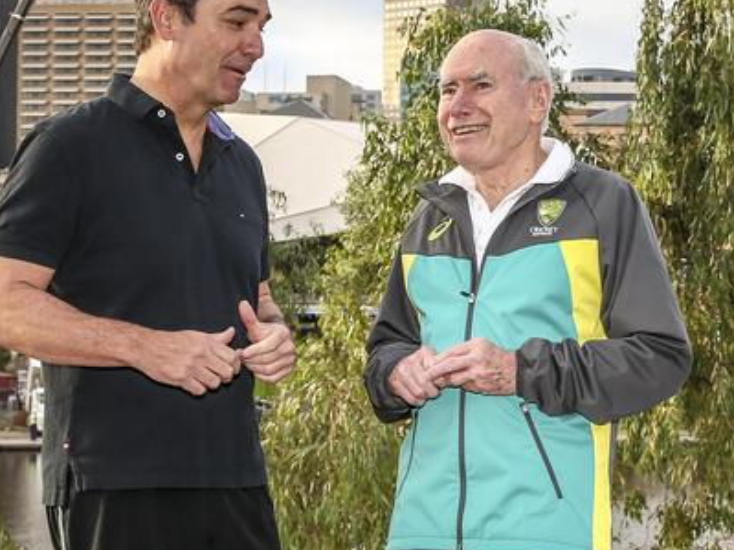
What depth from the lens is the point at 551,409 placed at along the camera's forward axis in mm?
2582

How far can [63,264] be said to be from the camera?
2.51 m

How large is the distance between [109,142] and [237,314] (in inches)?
14.2

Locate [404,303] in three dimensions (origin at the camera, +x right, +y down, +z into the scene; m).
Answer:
(0.07, 0.05, 2.94)

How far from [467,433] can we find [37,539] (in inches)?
1162

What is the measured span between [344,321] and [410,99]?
1.68 meters

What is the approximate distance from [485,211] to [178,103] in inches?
23.3

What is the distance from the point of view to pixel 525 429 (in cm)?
266

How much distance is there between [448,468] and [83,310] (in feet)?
2.24

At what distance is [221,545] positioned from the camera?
2.59 meters

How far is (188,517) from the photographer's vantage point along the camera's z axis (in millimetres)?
2544

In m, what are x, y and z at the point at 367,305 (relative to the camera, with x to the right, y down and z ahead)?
(0.01, 0.21, 11.03)

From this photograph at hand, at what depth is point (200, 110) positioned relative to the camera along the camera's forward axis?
266 centimetres

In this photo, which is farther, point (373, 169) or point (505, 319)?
point (373, 169)

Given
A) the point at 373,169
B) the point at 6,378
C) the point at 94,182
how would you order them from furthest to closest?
the point at 6,378 → the point at 373,169 → the point at 94,182

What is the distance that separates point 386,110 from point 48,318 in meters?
10.5

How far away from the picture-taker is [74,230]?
2.48 m

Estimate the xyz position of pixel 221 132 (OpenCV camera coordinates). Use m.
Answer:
(-0.26, -0.25, 2.77)

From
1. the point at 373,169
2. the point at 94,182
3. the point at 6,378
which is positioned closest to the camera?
the point at 94,182

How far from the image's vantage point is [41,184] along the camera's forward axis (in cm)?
245

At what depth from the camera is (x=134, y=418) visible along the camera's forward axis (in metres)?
2.49

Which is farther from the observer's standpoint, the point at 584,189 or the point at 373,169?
the point at 373,169
